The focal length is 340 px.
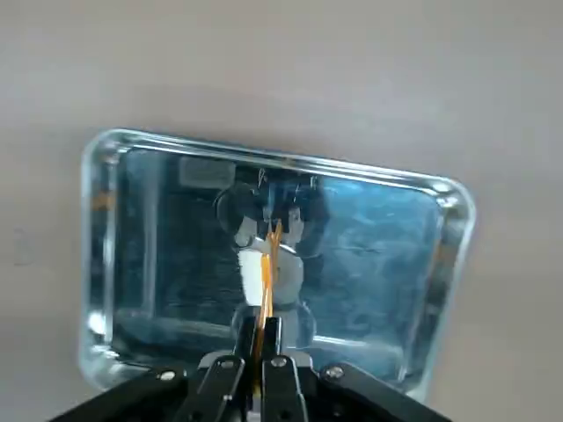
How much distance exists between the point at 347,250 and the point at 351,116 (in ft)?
0.320

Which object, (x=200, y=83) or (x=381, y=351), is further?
(x=381, y=351)

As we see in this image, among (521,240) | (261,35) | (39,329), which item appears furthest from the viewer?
(39,329)

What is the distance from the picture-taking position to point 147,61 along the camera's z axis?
23.6 cm

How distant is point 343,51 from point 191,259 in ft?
0.614

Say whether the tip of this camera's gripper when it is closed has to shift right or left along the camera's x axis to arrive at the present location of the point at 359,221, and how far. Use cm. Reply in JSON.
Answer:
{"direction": "right", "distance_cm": 6.5}

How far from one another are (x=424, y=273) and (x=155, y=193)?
8.31 inches

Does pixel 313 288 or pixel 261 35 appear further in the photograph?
pixel 313 288

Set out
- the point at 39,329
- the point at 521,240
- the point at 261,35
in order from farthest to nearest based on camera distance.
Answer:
the point at 39,329
the point at 521,240
the point at 261,35

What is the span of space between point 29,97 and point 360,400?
0.942 feet

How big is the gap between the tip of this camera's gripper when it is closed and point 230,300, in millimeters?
120

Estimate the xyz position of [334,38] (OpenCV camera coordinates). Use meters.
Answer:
(0.035, -0.118, 0.229)

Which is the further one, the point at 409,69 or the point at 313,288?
the point at 313,288

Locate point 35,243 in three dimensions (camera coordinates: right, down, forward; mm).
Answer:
(-195, 24, 266)

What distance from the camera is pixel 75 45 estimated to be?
0.771ft

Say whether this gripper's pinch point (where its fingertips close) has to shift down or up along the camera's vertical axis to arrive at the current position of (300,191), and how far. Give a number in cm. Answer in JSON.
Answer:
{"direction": "up", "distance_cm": 7.0}

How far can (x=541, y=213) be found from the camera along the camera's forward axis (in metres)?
0.247

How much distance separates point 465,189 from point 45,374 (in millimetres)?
374

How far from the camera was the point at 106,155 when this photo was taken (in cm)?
23.6

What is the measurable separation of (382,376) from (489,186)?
0.561 feet

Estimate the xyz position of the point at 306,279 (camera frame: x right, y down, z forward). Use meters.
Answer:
(0.018, 0.052, 0.263)

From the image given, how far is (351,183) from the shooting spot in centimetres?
24.6

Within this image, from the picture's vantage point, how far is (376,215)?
0.250m

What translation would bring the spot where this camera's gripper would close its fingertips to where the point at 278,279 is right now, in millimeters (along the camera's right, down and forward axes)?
(5, -3, 109)

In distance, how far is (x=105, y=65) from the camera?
237 mm

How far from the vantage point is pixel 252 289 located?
0.747 ft

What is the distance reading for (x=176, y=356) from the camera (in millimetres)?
283
